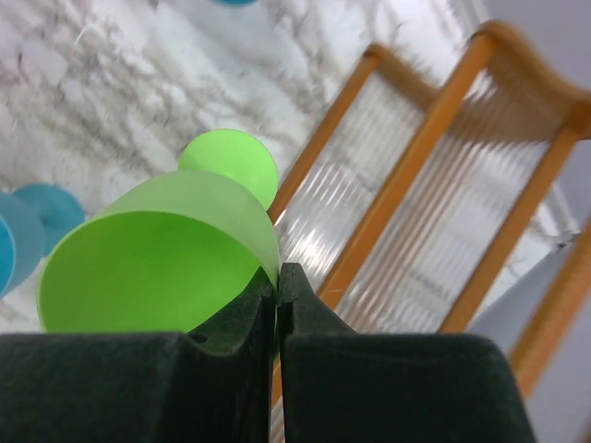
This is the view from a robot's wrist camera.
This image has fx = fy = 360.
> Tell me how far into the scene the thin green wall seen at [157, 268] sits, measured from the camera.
16.9 centimeters.
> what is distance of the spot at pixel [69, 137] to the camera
36.1 centimeters.
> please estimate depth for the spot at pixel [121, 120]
37.1 centimeters.
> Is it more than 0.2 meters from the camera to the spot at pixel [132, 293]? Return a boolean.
False
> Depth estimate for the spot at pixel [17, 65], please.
34.1 centimeters.
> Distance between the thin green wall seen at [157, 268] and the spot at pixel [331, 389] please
15.4 centimeters.
